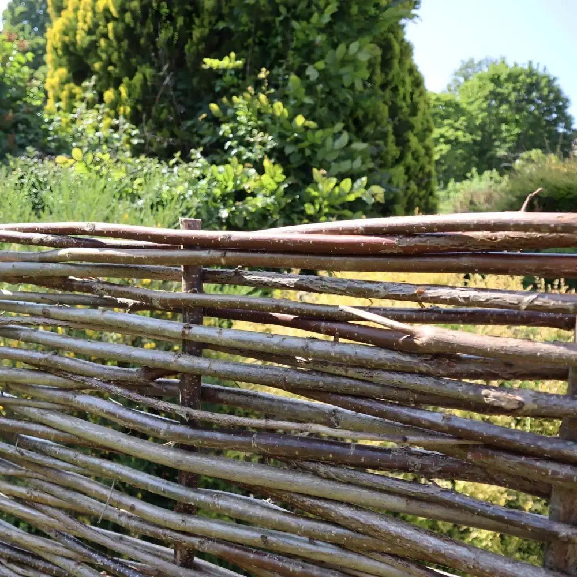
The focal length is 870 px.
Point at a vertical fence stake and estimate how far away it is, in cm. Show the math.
Position in the image: (188, 385)
Opposite edges: (186, 567), (191, 218)
Size in the image = sqrt((191 - 186)**2 + (567 - 218)**2) = 349 px
True size ~ 47.0 cm
Distance from the camera = focal length * true size / size in the image = 870 * 47.0 / 349 = 117.2 cm
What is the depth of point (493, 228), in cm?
96.1
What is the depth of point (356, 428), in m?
1.07
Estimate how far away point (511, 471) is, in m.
0.99
